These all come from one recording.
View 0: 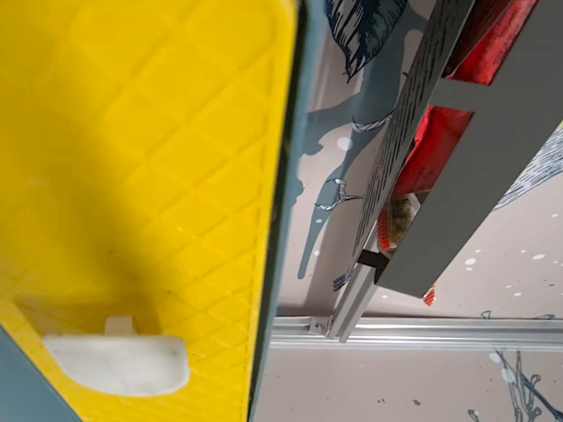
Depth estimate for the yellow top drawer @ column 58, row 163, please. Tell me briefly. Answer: About 67 millimeters.
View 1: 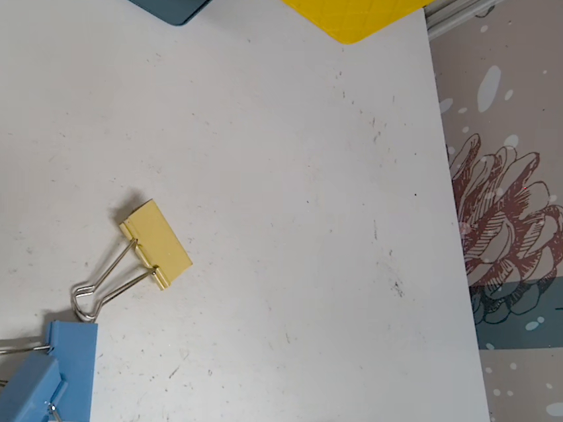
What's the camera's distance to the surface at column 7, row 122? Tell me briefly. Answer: About 238 millimeters.
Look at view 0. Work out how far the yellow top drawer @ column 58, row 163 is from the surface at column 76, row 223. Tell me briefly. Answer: Approximately 15 millimeters.
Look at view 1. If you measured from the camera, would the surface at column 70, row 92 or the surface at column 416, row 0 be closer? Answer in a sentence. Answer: It's the surface at column 416, row 0.
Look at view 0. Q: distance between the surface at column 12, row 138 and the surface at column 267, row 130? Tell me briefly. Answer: approx 39 millimeters
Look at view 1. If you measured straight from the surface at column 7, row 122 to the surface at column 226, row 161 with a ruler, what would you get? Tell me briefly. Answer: About 179 millimeters apart.
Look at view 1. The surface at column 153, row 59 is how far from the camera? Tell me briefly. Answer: Maybe 340 millimeters.
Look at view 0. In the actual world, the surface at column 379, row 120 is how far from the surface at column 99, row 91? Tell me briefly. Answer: Looks like 471 millimeters.
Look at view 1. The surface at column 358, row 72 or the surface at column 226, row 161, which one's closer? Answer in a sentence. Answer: The surface at column 226, row 161 is the nearer one.
